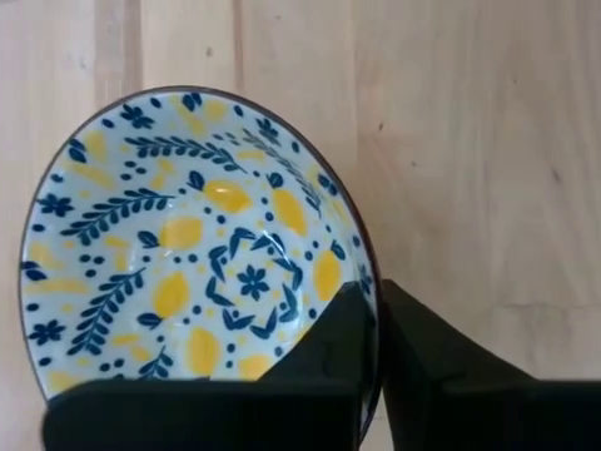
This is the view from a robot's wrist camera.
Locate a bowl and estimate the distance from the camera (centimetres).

<302, 261>, 13.2 centimetres

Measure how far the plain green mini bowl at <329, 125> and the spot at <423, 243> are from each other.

I can't answer that: there isn't a plain green mini bowl in the photo.

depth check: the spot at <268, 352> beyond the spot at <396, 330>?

yes

